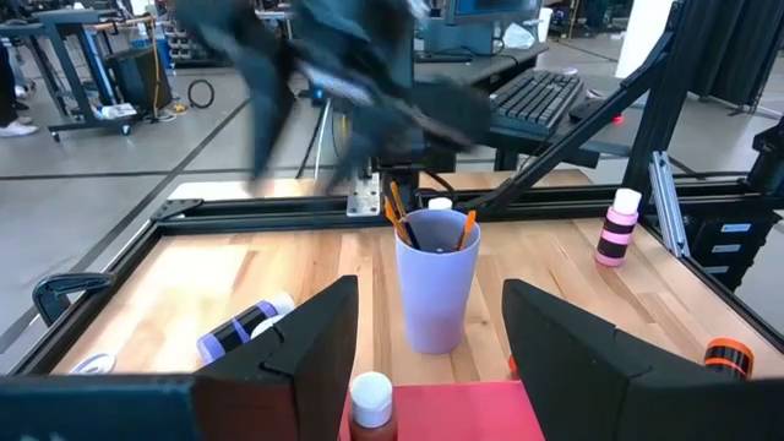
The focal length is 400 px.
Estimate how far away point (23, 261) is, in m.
1.973
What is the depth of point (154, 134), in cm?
351.3
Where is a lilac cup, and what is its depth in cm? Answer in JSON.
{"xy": [437, 288], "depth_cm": 35.0}
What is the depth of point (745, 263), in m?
0.656
